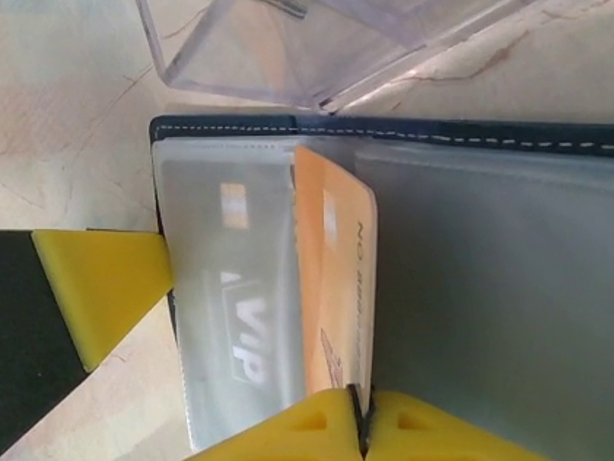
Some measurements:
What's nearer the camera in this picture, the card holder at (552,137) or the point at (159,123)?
card holder at (552,137)
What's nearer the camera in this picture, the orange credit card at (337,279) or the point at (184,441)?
orange credit card at (337,279)
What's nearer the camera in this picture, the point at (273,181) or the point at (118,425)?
point at (273,181)
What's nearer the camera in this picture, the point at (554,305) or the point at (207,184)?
point at (554,305)
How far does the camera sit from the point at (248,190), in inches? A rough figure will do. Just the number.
5
